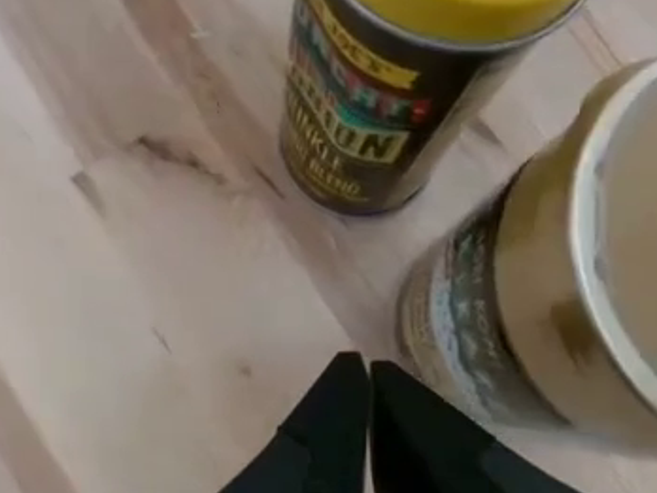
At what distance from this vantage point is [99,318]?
0.175 meters

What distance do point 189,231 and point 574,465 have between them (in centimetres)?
13.6

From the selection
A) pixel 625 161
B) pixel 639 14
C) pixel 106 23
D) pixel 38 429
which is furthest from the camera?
pixel 639 14

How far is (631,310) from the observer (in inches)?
3.04

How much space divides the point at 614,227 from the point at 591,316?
0.013 m

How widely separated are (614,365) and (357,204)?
11.2cm

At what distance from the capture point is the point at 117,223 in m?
0.183

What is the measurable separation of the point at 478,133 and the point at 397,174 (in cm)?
6.1

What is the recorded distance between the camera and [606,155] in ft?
0.267

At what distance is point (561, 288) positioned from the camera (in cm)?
8.0

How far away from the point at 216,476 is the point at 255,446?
14 millimetres

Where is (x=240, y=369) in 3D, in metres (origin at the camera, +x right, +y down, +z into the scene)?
(-0.026, 0.036, 0.177)

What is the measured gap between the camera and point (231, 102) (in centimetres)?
19.6

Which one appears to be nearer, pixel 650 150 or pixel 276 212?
pixel 650 150

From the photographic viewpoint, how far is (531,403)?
0.103m

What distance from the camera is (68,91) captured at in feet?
0.625

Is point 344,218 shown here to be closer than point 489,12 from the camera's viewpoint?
No

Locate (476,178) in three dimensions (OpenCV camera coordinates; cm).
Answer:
(4.7, -2.2, 20.0)

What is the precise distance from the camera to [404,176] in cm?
15.9

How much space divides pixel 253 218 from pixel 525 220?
0.110 m

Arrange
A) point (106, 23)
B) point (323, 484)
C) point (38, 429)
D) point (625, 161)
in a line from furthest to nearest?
point (106, 23) > point (38, 429) > point (625, 161) > point (323, 484)

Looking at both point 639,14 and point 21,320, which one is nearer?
point 21,320

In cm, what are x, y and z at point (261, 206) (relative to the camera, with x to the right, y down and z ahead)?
(-2.1, -1.2, 18.9)
